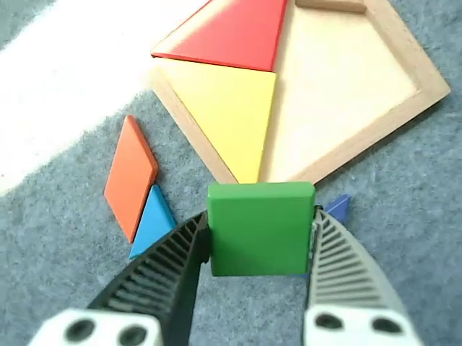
Tell me the coordinates of the green square in the camera's frame of reference, where the axes are x forward, y left, z up, in cm.
(11.4, -1.1, -1.7)

